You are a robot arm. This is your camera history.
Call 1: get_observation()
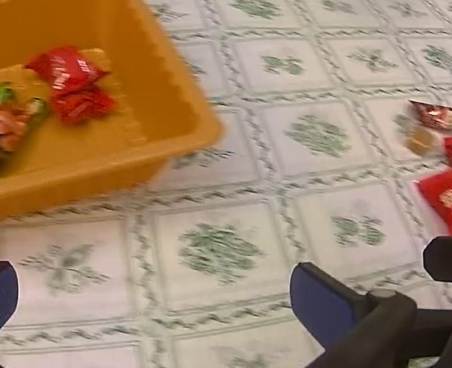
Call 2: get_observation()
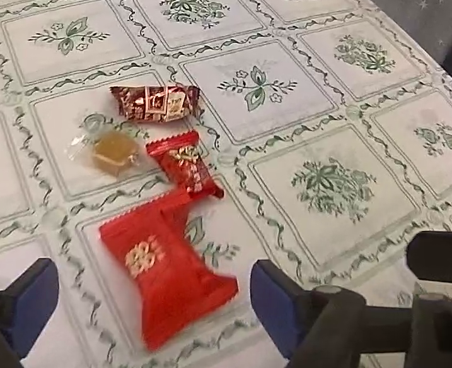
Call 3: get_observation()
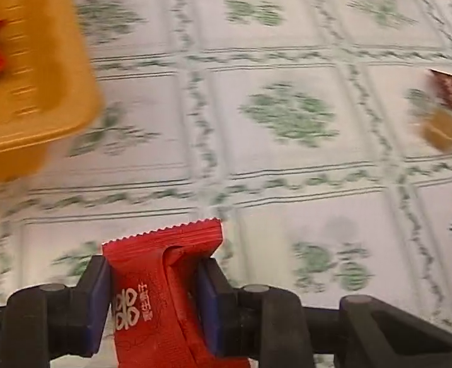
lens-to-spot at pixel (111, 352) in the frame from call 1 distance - 25.2 cm
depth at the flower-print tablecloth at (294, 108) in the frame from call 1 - 39.1 cm
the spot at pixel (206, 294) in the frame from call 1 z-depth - 28.4 cm
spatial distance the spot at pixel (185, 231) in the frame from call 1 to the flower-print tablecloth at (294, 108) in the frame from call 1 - 15.0 cm
